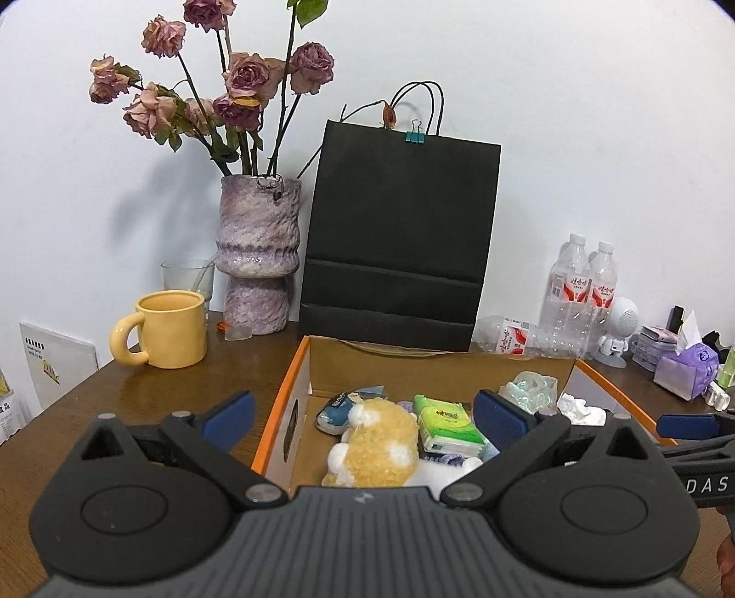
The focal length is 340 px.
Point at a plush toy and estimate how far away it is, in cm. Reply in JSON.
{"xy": [376, 453], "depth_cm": 20.5}
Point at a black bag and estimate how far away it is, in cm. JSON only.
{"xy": [402, 225], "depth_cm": 46.4}
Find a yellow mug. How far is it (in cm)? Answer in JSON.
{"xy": [169, 318], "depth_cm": 36.2}
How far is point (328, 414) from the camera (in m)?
0.32
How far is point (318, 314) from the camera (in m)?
0.49
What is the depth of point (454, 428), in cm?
26.3
